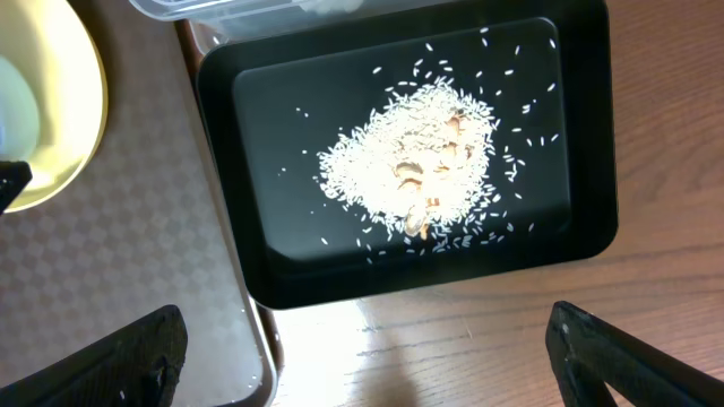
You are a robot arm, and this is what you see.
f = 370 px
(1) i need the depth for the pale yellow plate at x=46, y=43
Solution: Roughly 0.266 meters.
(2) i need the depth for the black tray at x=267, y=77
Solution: Roughly 0.277 meters.
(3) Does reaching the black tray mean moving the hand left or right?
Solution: Left.
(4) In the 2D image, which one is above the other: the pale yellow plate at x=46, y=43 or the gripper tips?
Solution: The pale yellow plate at x=46, y=43.
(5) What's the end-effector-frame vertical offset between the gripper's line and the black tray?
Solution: Up 0.042 meters.
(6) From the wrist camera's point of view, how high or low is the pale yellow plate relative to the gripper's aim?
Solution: Up 0.066 meters.
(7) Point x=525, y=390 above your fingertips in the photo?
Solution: No.
